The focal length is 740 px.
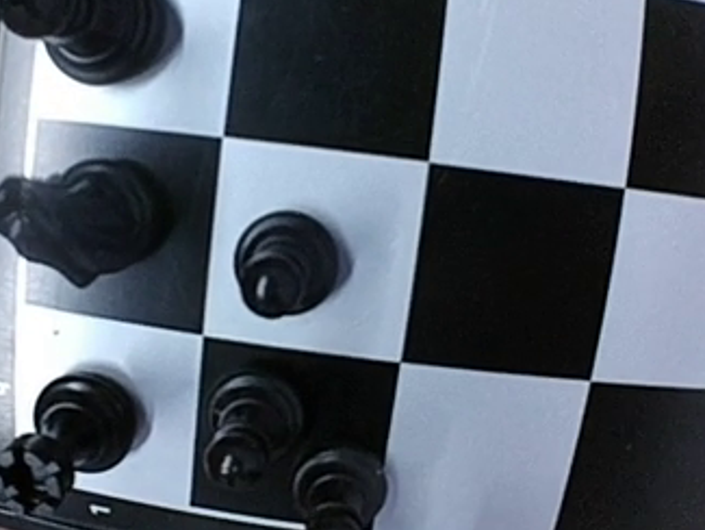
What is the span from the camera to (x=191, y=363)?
0.116 m

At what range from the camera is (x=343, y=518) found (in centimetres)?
11.3

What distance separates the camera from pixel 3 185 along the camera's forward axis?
0.084 m

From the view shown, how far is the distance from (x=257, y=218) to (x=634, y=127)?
6.1cm

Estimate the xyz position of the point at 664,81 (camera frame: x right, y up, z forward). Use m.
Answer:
(0.050, 0.028, 0.107)

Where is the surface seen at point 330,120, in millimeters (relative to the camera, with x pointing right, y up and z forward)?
(-3, 22, 109)

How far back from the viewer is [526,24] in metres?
0.106

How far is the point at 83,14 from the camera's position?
8.9 centimetres

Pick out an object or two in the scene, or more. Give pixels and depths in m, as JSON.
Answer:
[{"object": "black pawn", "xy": [341, 496], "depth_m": 0.114}]

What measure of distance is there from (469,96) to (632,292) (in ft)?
0.134

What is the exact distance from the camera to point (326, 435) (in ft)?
0.388

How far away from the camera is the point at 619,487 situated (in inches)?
4.71

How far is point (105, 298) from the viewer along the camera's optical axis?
115mm

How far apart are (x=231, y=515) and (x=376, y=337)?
0.041m
